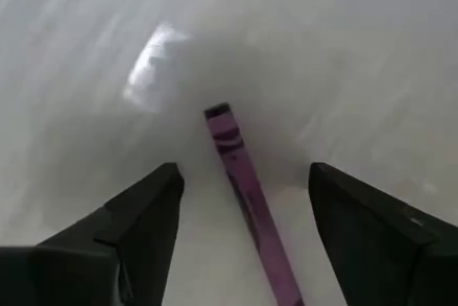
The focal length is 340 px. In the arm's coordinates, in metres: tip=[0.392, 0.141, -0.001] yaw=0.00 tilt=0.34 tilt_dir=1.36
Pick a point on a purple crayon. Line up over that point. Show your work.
Purple crayon: pixel (241, 175)
Going straight down, the gripper lands at: (243, 180)
Error right in the picture ≈ -0.002 m
Error up in the picture ≈ 0.003 m
Picture right, in the arm's axes = (cos(yaw), sin(yaw)) = (cos(0.00), sin(0.00)) = (1.000, 0.000)
Picture up, in the arm's axes = (-sin(yaw), cos(yaw)) = (0.000, 1.000)
Move = error right · picture right + error up · picture up = -0.002 · (1.000, 0.000) + 0.003 · (0.000, 1.000) = (-0.002, 0.003) m
Goal = tip + move = (0.392, 0.141) + (-0.002, 0.003) = (0.390, 0.144) m
Length of the move = √((-0.002)² + 0.003²) = 0.004 m
Lined up already (within 0.02 m)? 0.004 < 0.02, so yes
